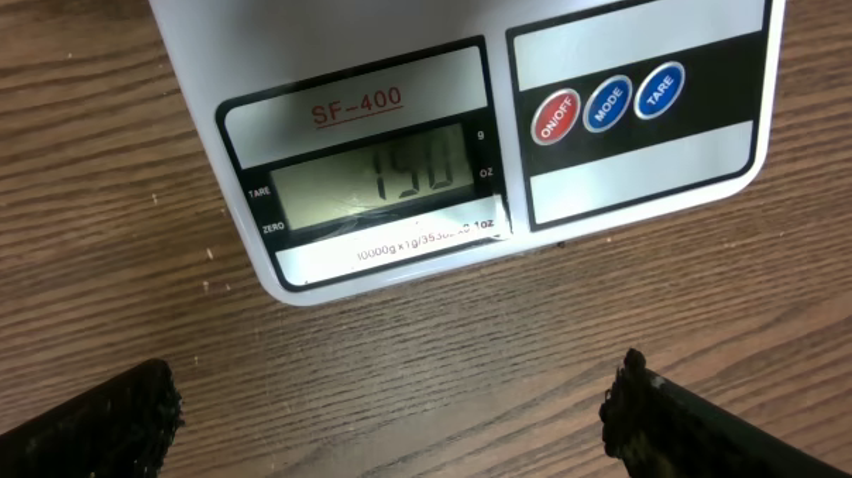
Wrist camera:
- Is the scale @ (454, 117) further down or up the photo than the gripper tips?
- up
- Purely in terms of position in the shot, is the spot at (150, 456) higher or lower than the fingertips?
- lower
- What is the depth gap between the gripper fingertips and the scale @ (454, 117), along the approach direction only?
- 4.7 cm
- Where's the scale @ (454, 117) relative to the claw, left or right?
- right
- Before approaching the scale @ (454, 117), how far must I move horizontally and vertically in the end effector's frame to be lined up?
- 1.4 cm right and 4.5 cm up
